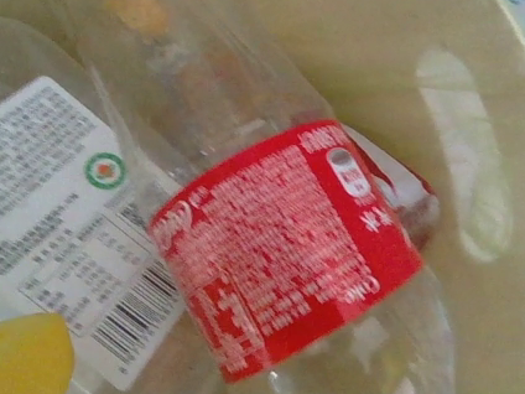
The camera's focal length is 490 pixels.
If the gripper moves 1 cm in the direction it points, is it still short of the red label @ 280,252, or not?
yes

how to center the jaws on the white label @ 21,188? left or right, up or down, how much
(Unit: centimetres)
left 8.4, up 0.2

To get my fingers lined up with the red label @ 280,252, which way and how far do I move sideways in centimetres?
left 0.7

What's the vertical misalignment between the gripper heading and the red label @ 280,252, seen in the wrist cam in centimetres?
up 0.3

